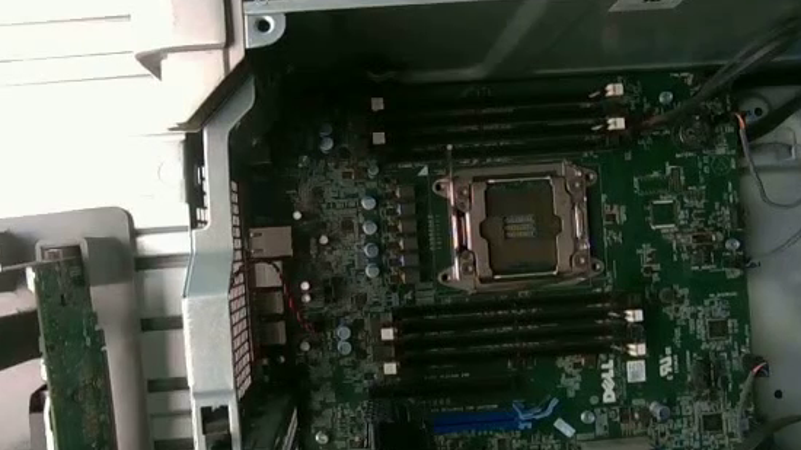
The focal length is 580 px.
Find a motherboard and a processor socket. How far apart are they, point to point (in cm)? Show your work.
Motherboard: at (511, 275), depth ≈ 35.2 cm
Processor socket: at (517, 225), depth ≈ 35.2 cm
Offset across the image ≈ 3.1 cm
Depth offset = 35.2 - 35.2 = 0.0 cm
Distance = √(offset across the image² + depth offset²) = √(3.1² + 0.0²) = 3.1 cm
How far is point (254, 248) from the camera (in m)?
0.324
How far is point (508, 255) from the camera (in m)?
0.352
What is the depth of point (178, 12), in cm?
20.3
